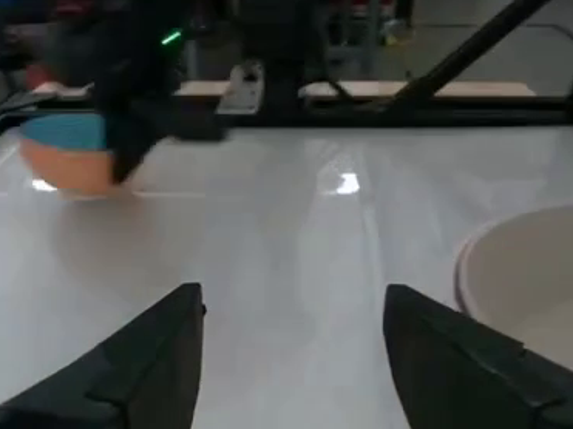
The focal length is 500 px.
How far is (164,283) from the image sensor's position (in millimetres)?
387

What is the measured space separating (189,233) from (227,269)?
63 mm

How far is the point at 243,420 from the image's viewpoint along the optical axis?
287 mm

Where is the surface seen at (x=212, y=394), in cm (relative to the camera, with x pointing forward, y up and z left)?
(30.1, -11.0, 4.6)

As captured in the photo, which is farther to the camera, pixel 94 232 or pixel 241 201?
pixel 241 201

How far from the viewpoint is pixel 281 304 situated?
36.9 cm

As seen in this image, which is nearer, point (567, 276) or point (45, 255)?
point (567, 276)

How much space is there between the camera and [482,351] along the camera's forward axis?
2.97 inches

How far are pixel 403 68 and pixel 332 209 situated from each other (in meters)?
2.788

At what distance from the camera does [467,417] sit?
0.245ft

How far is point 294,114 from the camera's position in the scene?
0.628 metres

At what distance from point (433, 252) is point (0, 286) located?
1.153ft

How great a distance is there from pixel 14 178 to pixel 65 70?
25.1cm

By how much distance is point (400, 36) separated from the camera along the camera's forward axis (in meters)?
3.496

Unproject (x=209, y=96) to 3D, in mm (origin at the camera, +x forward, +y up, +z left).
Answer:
(690, 163, 108)

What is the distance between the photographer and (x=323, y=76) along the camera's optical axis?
0.634 meters

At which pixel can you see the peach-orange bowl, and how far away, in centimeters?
(76,173), 45.9 centimeters

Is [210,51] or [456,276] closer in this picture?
[456,276]
